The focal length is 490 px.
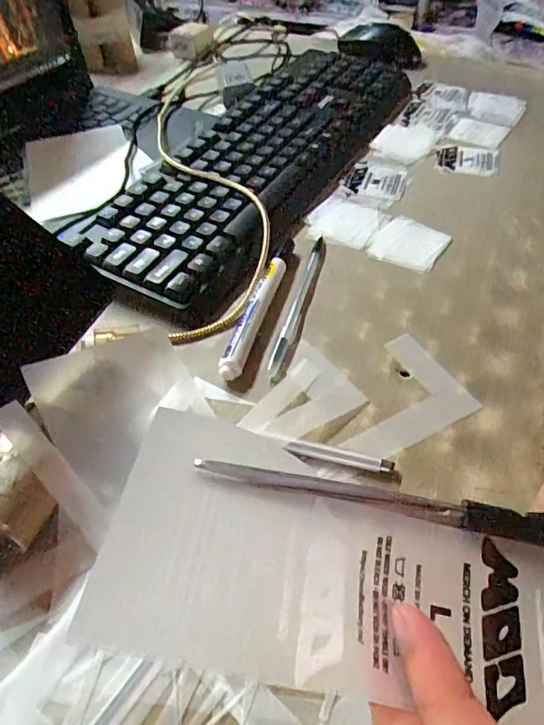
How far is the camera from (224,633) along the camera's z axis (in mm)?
122

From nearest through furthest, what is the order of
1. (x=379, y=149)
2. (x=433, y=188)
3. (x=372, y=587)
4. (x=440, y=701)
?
(x=440, y=701)
(x=372, y=587)
(x=433, y=188)
(x=379, y=149)

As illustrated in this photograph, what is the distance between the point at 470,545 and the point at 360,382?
0.164 m

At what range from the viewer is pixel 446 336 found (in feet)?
1.084

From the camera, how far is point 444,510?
148 mm

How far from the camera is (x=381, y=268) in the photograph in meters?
0.379

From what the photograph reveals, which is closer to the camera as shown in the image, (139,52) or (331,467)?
(331,467)

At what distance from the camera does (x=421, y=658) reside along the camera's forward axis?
0.391ft

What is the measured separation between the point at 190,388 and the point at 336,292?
5.51 inches

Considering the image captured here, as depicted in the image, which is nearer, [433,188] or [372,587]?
[372,587]

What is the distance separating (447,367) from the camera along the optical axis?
12.31 inches

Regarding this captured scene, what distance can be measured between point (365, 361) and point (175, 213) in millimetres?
197

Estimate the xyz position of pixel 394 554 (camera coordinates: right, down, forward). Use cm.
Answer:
(3.6, 5.7, 14.4)

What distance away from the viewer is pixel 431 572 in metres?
0.143

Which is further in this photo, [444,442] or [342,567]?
[444,442]

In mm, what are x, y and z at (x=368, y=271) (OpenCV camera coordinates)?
(75, -71, 380)

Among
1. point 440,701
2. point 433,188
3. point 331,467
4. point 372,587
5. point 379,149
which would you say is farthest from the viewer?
point 379,149

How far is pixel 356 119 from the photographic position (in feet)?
1.691

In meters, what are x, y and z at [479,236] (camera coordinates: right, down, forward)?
(0.172, -0.104, 0.402)

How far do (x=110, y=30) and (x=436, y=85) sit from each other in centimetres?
42.6

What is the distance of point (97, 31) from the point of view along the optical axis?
632 mm

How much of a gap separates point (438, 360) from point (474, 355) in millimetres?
24

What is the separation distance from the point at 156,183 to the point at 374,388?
26.3 cm
